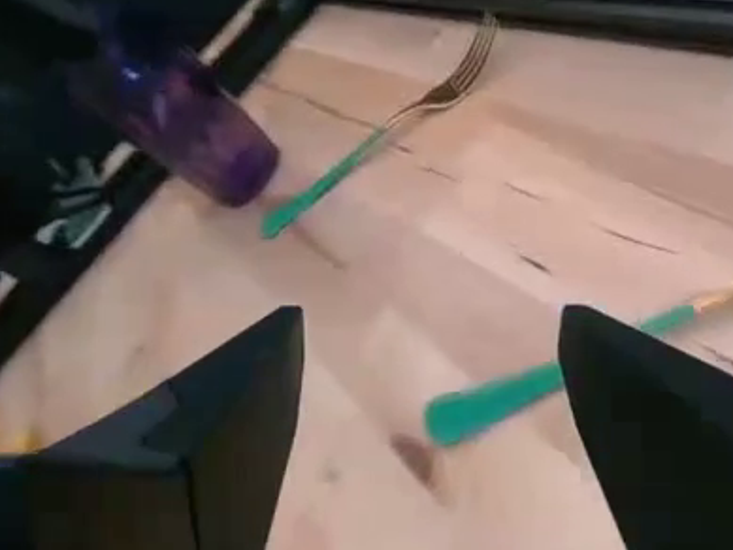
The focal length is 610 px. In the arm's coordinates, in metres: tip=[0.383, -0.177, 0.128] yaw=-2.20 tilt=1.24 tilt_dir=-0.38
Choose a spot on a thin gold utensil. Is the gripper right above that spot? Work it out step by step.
Thin gold utensil: pixel (447, 95)
Spot straight below the gripper: (663, 535)
Offset right in the picture: about -0.041 m
Offset up in the picture: about 0.263 m
Picture right, in the arm's axes = (cos(yaw), sin(yaw)) = (cos(-2.20), sin(-2.20)) = (-0.589, -0.808)
Picture up, in the arm's axes = (-sin(yaw), cos(yaw)) = (0.808, -0.589)
Move = offset right * picture right + offset up * picture up = -0.041 * (-0.589, -0.808) + 0.263 * (0.808, -0.589) = (0.237, -0.122) m
Target = tip + move = (0.383, -0.177) + (0.237, -0.122) = (0.620, -0.299) m
Distance to move = sqrt(0.237^2 + (-0.122)^2) = 0.267 m
Lined up (within 0.02 m)? 0.267 >= 0.02, so no
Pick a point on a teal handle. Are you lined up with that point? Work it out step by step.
Teal handle: pixel (279, 217)
Spot straight below the gripper: (663, 535)
Offset right in the picture: about -0.176 m
Offset up in the picture: about 0.237 m
Picture right, in the arm's axes = (cos(yaw), sin(yaw)) = (cos(-2.20), sin(-2.20)) = (-0.589, -0.808)
Picture up, in the arm's axes = (-sin(yaw), cos(yaw)) = (0.808, -0.589)
Move = offset right * picture right + offset up * picture up = -0.176 * (-0.589, -0.808) + 0.237 * (0.808, -0.589) = (0.295, 0.003) m
Target = tip + move = (0.383, -0.177) + (0.295, 0.003) = (0.678, -0.174) m
Distance to move = sqrt(0.295^2 + 0.003^2) = 0.295 m
Lined up (within 0.02 m)? 0.295 >= 0.02, so no
